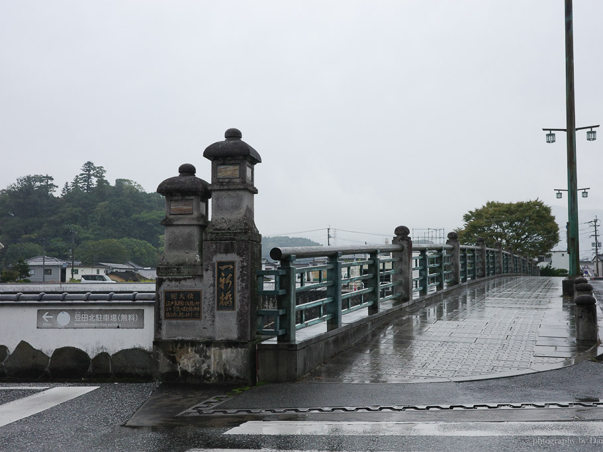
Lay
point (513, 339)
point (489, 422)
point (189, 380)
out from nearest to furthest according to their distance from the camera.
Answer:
point (489, 422)
point (189, 380)
point (513, 339)

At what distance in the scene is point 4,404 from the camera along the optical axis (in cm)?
578

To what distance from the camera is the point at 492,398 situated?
555 centimetres

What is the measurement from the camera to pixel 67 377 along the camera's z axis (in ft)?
23.5

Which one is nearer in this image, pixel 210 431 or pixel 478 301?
pixel 210 431

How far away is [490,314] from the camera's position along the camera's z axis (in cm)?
1117

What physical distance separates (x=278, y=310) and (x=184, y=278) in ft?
4.10

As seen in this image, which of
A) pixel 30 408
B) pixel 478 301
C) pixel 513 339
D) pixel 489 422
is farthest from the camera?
pixel 478 301

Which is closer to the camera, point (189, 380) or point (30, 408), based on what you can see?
point (30, 408)

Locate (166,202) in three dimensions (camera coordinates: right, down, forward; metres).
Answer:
(-1.73, -0.30, 7.17)

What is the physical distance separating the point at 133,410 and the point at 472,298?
1054 cm

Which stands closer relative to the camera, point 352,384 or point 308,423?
point 308,423

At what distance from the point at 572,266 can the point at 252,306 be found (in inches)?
467

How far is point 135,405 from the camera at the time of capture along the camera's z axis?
5.71 m

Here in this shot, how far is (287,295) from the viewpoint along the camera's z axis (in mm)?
6733

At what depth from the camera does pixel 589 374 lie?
639cm

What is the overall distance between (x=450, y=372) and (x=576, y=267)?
1039cm

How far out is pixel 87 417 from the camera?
17.3ft

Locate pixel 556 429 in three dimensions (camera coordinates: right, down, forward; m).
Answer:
(2.02, 1.61, 4.38)

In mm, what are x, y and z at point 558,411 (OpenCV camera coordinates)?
(2294, 1656, 4963)

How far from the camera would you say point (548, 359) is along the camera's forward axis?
7101 millimetres

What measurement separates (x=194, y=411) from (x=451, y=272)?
13.0 meters

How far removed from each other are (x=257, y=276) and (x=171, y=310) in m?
1.13
